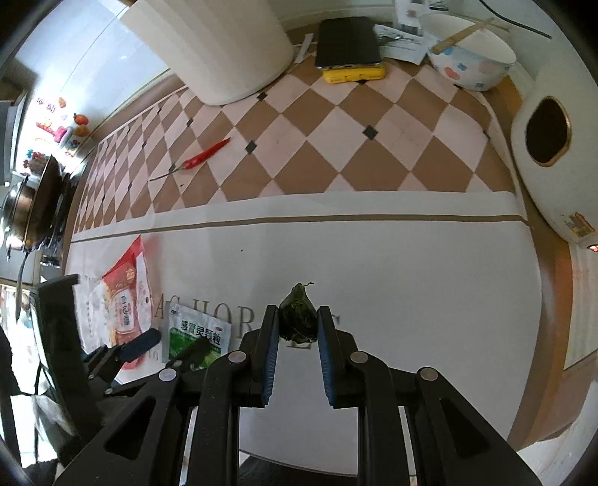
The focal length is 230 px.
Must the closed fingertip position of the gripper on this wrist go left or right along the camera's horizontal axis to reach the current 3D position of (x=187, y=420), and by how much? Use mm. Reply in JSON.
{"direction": "left", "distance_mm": 37}

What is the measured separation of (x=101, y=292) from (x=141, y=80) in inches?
16.46

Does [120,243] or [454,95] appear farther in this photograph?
[120,243]

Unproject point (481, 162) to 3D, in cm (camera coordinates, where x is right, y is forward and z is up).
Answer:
(15.7, 14.1, 7.5)

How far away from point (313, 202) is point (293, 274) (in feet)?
0.193

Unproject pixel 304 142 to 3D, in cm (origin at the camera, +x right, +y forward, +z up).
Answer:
(0.6, 19.8, 9.9)

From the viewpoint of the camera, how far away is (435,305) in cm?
13.7

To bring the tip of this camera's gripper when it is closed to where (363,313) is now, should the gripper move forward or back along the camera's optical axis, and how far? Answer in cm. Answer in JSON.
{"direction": "forward", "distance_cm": 2.4}

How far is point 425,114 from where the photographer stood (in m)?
0.164

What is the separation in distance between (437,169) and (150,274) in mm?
306

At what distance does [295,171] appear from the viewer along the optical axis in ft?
0.637

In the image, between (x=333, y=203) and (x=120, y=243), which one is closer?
(x=333, y=203)

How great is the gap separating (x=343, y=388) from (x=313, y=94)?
0.833ft

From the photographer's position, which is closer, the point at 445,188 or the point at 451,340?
the point at 451,340

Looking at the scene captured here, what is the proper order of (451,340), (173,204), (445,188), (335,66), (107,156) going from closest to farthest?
(451,340) < (445,188) < (335,66) < (173,204) < (107,156)

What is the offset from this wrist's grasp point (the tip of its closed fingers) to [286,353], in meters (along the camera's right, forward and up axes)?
(-0.010, 0.036, -0.042)

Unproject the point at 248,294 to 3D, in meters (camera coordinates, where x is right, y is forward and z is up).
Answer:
(-0.040, 0.185, -0.036)

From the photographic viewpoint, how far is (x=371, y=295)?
15.4 cm

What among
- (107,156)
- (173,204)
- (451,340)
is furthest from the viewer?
(107,156)

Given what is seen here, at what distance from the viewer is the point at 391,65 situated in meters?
0.184

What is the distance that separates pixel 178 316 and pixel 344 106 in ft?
0.867

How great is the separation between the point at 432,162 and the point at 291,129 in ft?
0.438

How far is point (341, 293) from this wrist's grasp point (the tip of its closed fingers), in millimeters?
45

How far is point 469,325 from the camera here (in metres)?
0.124

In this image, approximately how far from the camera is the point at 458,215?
0.466ft

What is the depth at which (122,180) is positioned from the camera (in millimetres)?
309

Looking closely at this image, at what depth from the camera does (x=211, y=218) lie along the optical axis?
0.214 metres
